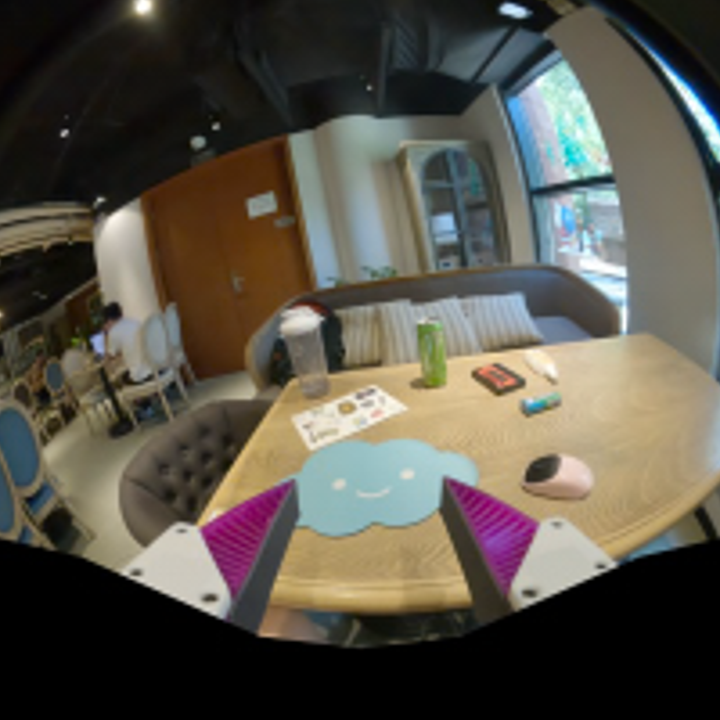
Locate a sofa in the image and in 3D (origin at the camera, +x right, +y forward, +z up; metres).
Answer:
[462,286], at (0.558, 1.623, 0.403)

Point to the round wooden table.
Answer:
(642, 423)

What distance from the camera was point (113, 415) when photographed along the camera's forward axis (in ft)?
8.601

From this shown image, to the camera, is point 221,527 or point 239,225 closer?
point 221,527

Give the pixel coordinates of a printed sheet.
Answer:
(347, 415)

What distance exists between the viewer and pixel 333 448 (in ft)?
1.806

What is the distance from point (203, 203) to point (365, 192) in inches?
69.77

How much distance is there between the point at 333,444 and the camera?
0.561 m

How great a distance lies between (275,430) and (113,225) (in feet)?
13.188

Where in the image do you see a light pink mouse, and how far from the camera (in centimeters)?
(559, 477), 32.7 centimeters

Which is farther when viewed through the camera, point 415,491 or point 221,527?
point 415,491

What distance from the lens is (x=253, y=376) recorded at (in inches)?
57.39

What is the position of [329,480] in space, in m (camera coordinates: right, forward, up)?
(-0.048, 0.469, -0.189)

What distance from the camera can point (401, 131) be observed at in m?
2.575

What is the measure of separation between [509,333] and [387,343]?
1.867 feet

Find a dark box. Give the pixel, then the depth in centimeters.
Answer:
(498, 376), 64.8 centimeters

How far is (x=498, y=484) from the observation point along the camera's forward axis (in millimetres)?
388

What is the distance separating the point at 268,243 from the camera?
9.911 feet

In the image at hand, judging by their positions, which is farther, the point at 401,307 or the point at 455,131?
the point at 455,131

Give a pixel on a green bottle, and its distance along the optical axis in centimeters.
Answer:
(430, 347), 66.2 centimeters

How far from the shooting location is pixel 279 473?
507mm

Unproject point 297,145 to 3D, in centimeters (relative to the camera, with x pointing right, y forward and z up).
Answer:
(-64.3, 262.3, 219.0)

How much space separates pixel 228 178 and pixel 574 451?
11.902ft
